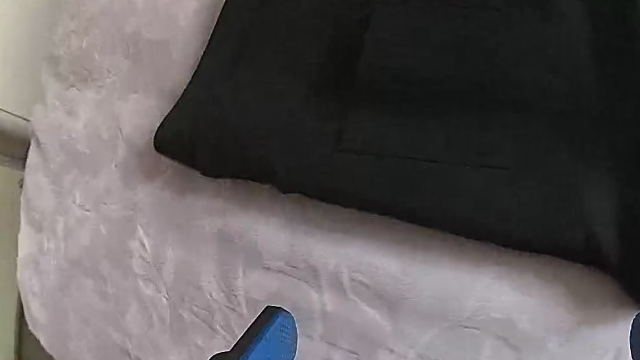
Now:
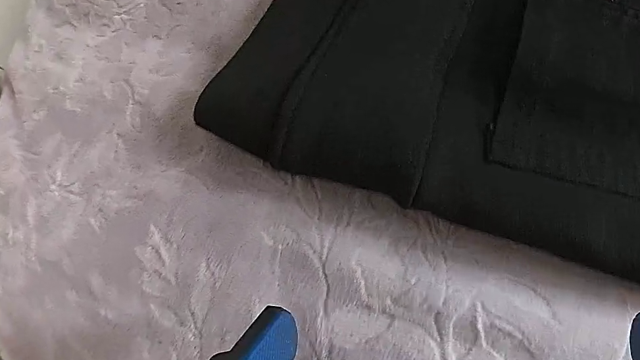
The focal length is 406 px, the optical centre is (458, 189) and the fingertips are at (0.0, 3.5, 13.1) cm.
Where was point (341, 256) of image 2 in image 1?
[251, 233]
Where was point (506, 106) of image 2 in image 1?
[353, 106]
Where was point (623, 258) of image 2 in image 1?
[465, 220]
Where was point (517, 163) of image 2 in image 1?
[362, 149]
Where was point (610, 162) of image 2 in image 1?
[444, 138]
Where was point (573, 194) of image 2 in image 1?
[408, 168]
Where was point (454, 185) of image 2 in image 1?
[314, 171]
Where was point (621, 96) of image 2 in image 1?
[452, 80]
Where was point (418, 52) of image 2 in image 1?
[289, 78]
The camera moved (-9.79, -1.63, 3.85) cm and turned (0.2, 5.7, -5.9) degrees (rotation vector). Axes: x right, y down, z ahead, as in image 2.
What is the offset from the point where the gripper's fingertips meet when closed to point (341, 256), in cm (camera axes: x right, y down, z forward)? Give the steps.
Same point in image 1: (251, 233)
Lens distortion: too large to triangulate
Estimated depth ≈ 17.0 cm
Right of the camera ≈ -5.1 cm
Down from the camera ≈ 2.9 cm
Offset = (right, down, depth) − fingertips = (-5.1, 2.9, 17.0) − (0.0, 3.5, 13.1) = (-5.1, -0.6, 3.9) cm
If I closed now, would that point be between the fingertips? no
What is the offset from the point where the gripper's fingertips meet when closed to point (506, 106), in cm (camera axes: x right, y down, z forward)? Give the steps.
Same point in image 1: (353, 106)
Lens distortion: small
With the camera's turn undone = (353, 106) rotated by (-0.2, -5.7, 5.9) degrees = (318, 92)
Shift in x = 318 − 506 = -188 px
Pixels from centre = 318 − 458 = -140 px
Depth = (focal length × move right − pixels from centre × move ahead) / shift = (406 × (-9.79) − (-140) × 3.85) / (-188) = (-3974.74 − (-539)) / (-188) = -3435.74 / (-188) = 18.3 cm
Right of the camera = (x − centre x) × depth / focal length = (506 − 458) × 18.3 / 406 = 2.2 cm
Down from the camera = (y − centre y) × depth / focal length = (106 − 189) × 18.3 / 406 = -3.7 cm
Offset = (right, down, depth) − fingertips = (2.2, -3.7, 18.3) − (0.0, 3.5, 13.1) = (2.2, -7.2, 5.2) cm
If I closed now, would that point be between the fingertips? no
